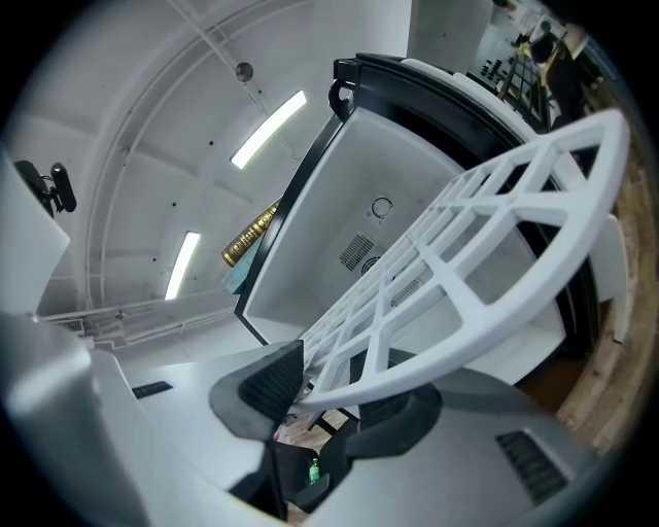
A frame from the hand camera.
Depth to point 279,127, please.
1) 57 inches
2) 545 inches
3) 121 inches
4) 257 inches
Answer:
1
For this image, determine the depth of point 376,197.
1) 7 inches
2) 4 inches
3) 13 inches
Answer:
3
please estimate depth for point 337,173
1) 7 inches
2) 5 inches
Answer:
1
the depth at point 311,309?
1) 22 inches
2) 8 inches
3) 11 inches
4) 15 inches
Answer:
4
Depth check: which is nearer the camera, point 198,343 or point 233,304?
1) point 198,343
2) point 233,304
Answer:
1
